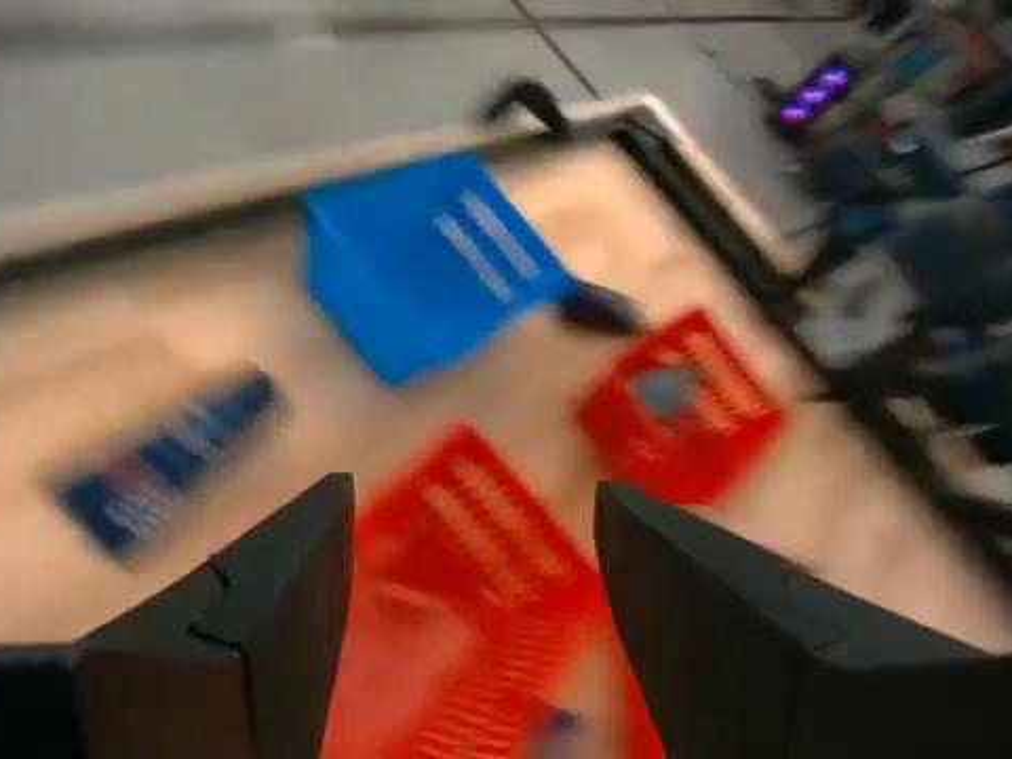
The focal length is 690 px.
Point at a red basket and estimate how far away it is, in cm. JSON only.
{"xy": [719, 445], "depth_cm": 48.7}
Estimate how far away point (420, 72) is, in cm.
208.0
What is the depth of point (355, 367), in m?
0.386
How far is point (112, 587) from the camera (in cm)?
26.5
